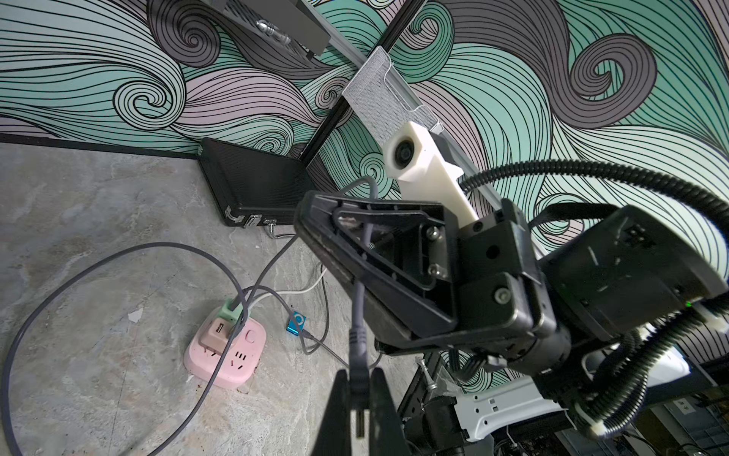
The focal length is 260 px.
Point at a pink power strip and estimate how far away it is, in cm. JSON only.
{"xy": [246, 349], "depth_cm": 40.3}
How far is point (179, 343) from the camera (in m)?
0.374
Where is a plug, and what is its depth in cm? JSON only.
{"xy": [213, 339], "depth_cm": 34.6}
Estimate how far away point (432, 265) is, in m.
0.120
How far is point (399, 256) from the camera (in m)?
0.135
